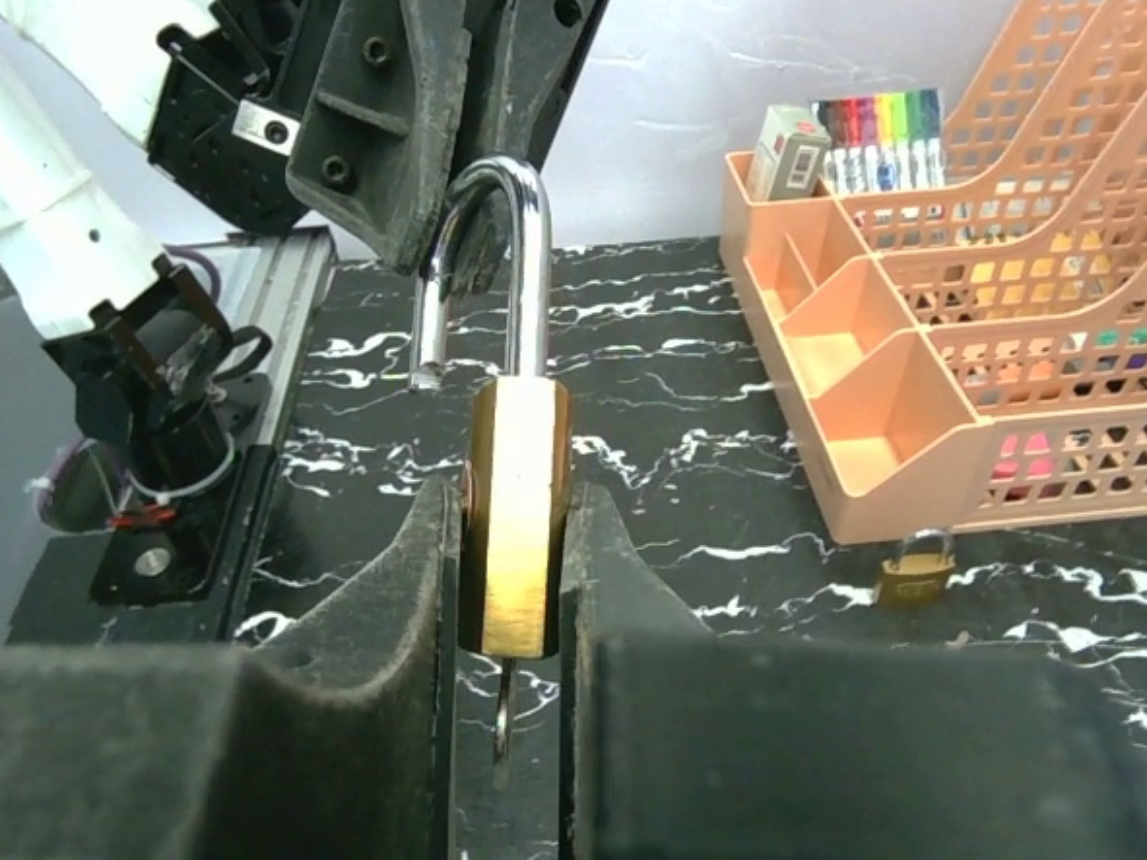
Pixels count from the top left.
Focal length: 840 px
Is the brass padlock at x=917, y=573's width bigger than 9 cm? Return a boolean. False
How far from the camera would you say the brass padlock at x=917, y=573 is? Use a full sentence. In this image, the depth of the brass padlock at x=917, y=573 is roughly 43.3 cm.
